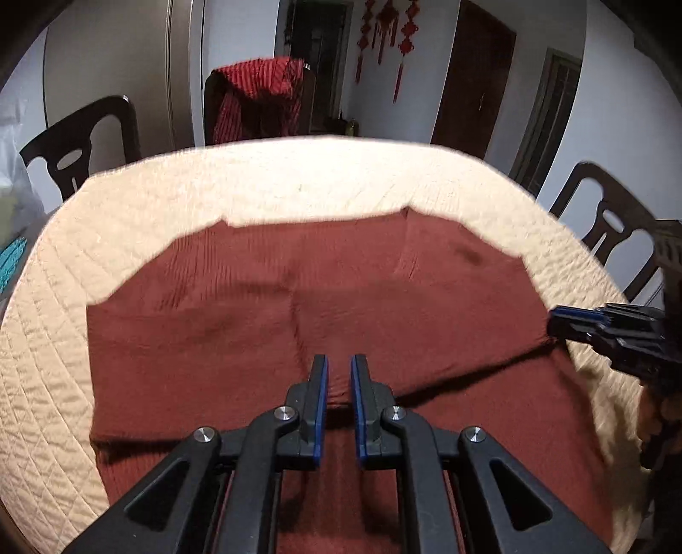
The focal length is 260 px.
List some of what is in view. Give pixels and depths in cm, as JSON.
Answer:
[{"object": "rust-red garment", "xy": [298, 290], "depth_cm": 17.3}]

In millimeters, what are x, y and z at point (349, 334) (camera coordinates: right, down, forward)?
(7, 23, 148)

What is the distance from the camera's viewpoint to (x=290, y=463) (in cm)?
6.4

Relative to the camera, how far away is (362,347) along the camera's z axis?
0.14 meters

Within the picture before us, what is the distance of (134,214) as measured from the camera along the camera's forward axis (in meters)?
0.23

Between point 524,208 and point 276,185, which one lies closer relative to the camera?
point 276,185

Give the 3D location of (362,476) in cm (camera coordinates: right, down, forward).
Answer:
(1.2, 8.7, 10.2)

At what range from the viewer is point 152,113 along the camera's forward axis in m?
0.55

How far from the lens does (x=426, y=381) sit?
0.430 feet

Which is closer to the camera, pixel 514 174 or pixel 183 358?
pixel 183 358

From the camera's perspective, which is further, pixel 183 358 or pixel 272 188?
pixel 272 188

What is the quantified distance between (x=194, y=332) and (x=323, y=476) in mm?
107

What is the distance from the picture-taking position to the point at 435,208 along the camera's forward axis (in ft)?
0.97

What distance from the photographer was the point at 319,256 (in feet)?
0.67

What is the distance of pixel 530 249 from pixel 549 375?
0.661 feet

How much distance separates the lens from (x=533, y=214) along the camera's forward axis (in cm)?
35.8

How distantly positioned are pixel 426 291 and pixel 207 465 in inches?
6.60

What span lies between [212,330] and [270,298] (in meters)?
0.04
